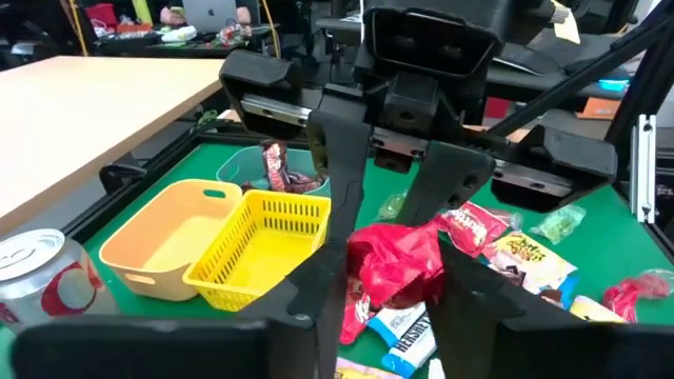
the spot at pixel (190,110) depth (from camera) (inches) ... 33
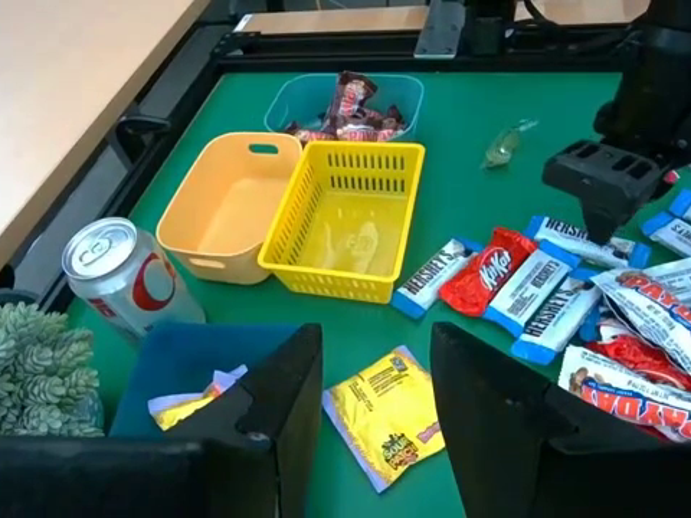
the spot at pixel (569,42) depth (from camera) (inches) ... 22
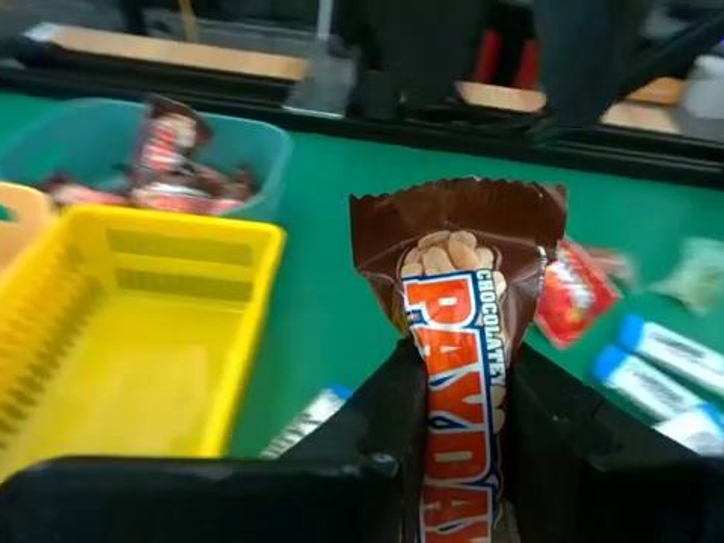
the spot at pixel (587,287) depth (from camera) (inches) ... 12
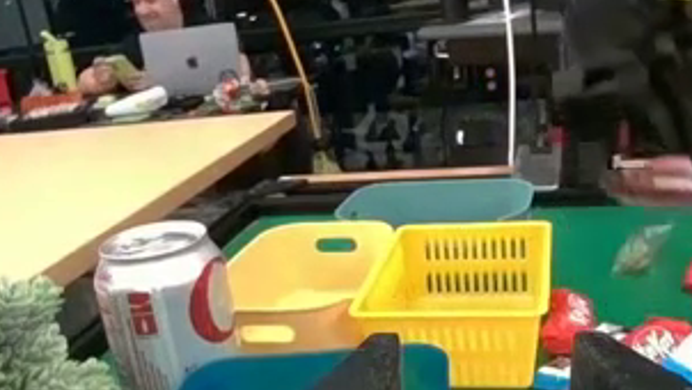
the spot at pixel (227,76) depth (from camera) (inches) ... 99
